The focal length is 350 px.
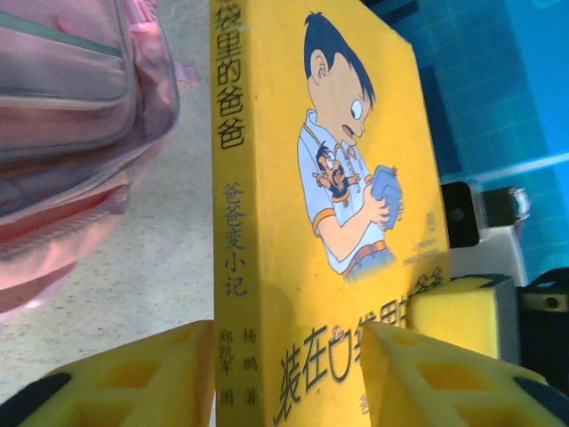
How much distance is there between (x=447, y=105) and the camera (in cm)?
53.8

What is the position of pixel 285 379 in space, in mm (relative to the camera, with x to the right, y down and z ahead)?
(0, 39, 81)

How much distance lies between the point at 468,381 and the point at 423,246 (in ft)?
0.324

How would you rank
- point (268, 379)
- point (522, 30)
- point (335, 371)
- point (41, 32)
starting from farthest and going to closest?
point (522, 30)
point (41, 32)
point (335, 371)
point (268, 379)

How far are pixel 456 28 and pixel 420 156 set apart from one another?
0.474 meters

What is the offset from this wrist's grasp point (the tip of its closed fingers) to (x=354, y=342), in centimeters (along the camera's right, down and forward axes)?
(2.1, 0.7, 1.5)

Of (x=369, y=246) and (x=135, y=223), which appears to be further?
(x=135, y=223)

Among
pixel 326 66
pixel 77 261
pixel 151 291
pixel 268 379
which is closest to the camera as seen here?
pixel 268 379

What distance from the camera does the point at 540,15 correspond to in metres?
0.476

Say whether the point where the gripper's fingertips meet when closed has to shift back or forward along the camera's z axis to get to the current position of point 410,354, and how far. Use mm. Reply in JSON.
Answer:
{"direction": "back", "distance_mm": 22}

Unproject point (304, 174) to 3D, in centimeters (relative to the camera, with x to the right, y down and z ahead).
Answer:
(0.6, -1.1, 10.1)

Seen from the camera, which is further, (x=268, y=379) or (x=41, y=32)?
(x=41, y=32)

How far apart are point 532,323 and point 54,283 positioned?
0.988 feet

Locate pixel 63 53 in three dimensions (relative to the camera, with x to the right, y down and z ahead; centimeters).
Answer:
(-14.9, -10.7, 23.0)

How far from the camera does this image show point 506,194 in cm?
20.7

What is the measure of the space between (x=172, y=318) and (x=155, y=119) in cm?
19.4

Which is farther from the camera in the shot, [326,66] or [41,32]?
[41,32]

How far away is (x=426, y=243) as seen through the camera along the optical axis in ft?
0.538

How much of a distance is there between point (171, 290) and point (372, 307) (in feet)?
0.926

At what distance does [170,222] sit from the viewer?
14.91 inches

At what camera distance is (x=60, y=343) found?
253 mm

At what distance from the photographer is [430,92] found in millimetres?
549

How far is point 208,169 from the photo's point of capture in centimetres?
46.3

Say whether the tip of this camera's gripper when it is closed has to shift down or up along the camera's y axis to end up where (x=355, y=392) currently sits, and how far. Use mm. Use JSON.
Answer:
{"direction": "down", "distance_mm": 21}

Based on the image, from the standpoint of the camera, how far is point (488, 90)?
512 millimetres

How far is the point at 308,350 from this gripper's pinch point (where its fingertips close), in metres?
0.006

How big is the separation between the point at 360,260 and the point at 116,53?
265 millimetres
